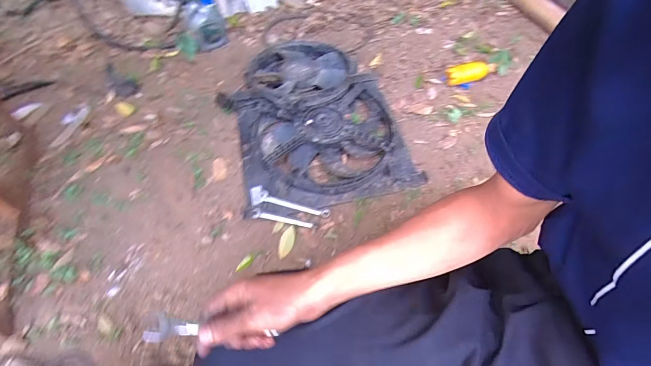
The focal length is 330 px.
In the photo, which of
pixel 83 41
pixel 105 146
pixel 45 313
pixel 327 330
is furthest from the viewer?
pixel 83 41

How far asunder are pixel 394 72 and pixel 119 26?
40.18 inches

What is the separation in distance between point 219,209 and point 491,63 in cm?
100.9

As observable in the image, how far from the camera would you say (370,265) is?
36.2 cm

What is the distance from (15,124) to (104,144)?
0.755 feet

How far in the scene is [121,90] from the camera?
1020mm

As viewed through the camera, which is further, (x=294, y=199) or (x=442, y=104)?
(x=442, y=104)

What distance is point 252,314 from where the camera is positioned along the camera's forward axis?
32.3 centimetres

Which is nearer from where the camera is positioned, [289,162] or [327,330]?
[327,330]

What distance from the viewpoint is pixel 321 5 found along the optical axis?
4.560 ft

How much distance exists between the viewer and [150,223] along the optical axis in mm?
806

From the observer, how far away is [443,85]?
3.637 feet

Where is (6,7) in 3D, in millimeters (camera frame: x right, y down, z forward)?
(-1105, -610, 1153)

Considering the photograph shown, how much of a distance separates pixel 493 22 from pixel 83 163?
1501 millimetres

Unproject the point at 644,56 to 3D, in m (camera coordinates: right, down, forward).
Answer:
(0.167, -0.066, 0.174)

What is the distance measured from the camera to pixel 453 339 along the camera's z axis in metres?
0.350

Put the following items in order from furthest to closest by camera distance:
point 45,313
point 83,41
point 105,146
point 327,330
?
point 83,41
point 105,146
point 45,313
point 327,330

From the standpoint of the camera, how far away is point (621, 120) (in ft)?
0.638

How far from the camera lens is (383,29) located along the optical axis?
4.244ft

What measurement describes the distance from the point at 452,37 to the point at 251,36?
2.540 feet

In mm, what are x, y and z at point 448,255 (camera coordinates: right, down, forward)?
(139, 82, 375)

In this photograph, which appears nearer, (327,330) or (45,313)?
(327,330)

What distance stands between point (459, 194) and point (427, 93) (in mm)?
796
